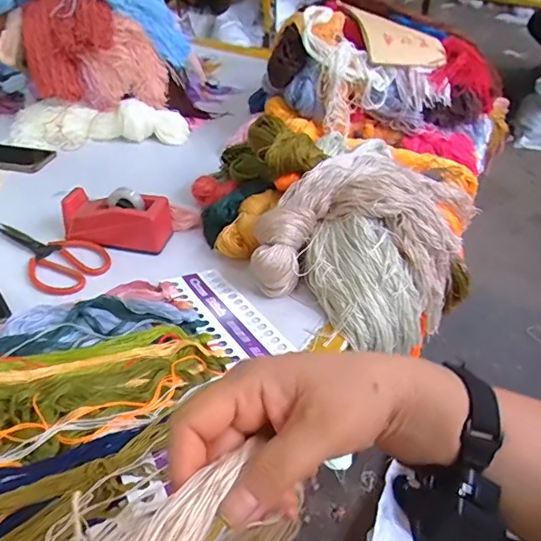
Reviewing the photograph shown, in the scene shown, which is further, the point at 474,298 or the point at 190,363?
the point at 474,298

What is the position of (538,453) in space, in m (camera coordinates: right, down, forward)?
(0.182, 0.124, 0.316)

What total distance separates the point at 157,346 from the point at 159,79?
716 mm

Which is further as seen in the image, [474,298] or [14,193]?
[474,298]

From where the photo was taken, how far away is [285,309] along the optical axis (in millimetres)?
606

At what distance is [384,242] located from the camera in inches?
23.63

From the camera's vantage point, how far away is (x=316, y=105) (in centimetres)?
83.9

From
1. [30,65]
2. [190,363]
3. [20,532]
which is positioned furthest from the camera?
[30,65]

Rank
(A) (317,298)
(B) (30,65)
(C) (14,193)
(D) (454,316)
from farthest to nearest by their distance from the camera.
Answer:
(D) (454,316) → (B) (30,65) → (C) (14,193) → (A) (317,298)

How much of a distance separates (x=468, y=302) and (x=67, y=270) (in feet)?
4.270

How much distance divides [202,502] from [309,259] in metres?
0.432

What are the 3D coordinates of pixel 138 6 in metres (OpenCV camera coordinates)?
(-0.289, -0.576, 1.016)

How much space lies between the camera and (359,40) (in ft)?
2.688

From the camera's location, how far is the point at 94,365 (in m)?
0.481

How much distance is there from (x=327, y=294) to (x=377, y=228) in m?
0.107

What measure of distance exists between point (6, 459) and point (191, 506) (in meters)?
0.285

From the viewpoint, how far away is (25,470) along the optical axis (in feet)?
1.317

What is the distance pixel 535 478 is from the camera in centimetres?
31.5

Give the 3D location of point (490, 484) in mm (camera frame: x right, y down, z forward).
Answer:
(131, 127, 277)

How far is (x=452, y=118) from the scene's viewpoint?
3.018 feet

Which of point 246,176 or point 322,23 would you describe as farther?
point 322,23

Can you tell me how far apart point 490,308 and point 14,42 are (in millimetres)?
1506

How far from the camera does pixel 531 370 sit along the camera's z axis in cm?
157.0
